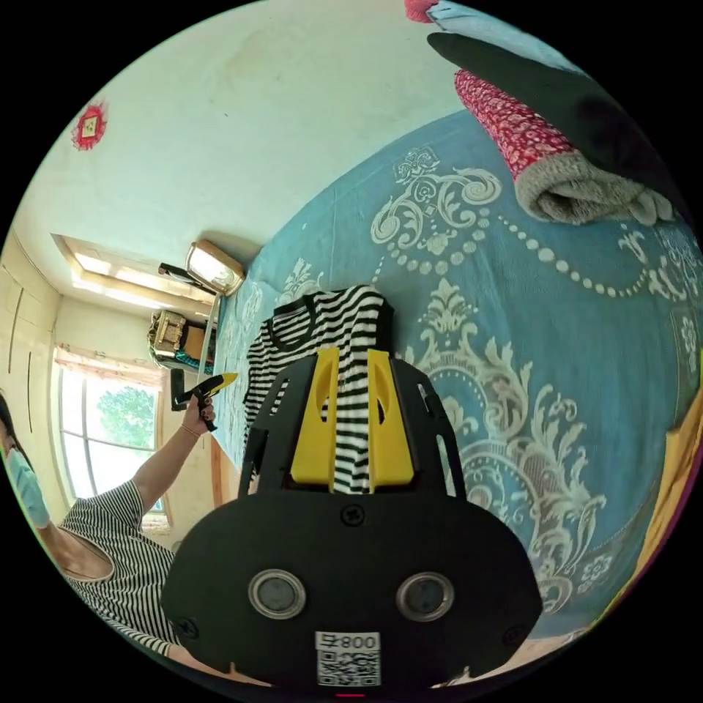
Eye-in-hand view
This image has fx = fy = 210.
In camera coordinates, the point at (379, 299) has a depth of 21 centimeters.
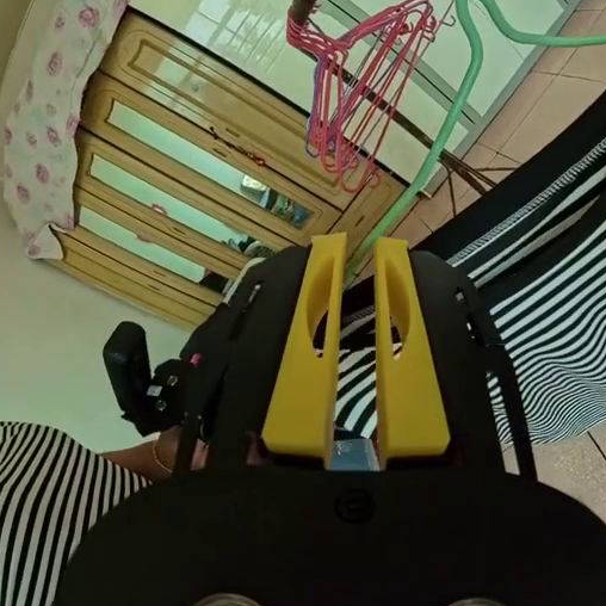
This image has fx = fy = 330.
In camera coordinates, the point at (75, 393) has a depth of 147 centimeters.
